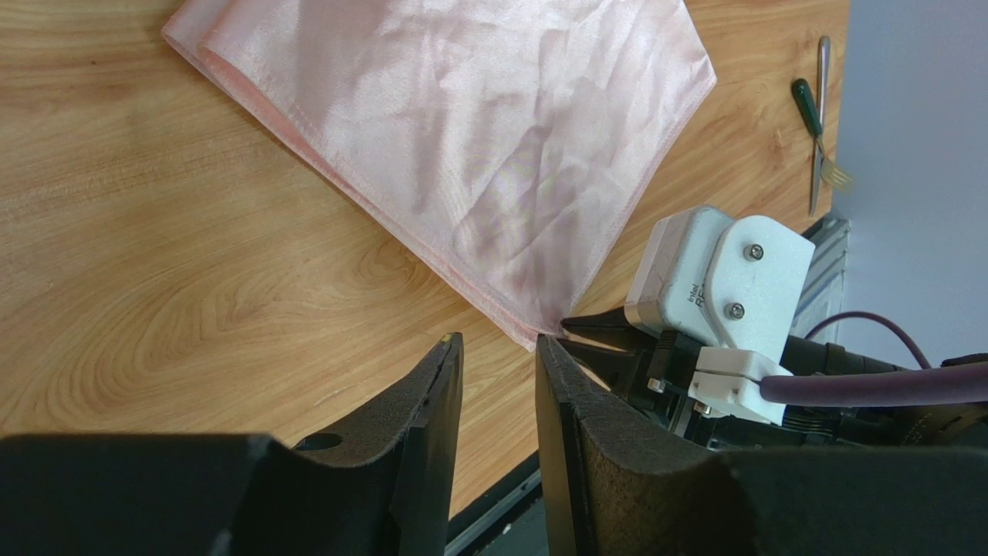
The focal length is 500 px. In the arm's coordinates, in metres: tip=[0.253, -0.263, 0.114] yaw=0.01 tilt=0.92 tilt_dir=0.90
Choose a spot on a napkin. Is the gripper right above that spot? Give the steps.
Napkin: pixel (488, 128)
Where the gripper would land: (351, 284)
Error right in the image ≈ 0.077 m
Error up in the image ≈ 0.073 m
Image right, in the arm's axes = (cos(yaw), sin(yaw)) = (cos(0.01), sin(0.01)) = (1.000, 0.010)
Image up, in the arm's axes = (-sin(yaw), cos(yaw)) = (-0.010, 1.000)
Move = error right × image right + error up × image up = 0.077 × (1.000, 0.010) + 0.073 × (-0.010, 1.000) = (0.076, 0.074) m
Goal = tip + move = (0.253, -0.263) + (0.076, 0.074) = (0.329, -0.189) m
Distance to move = √(0.076² + 0.074²) = 0.106 m
Lined up (within 0.02 m)? 0.106 ≥ 0.02, so no
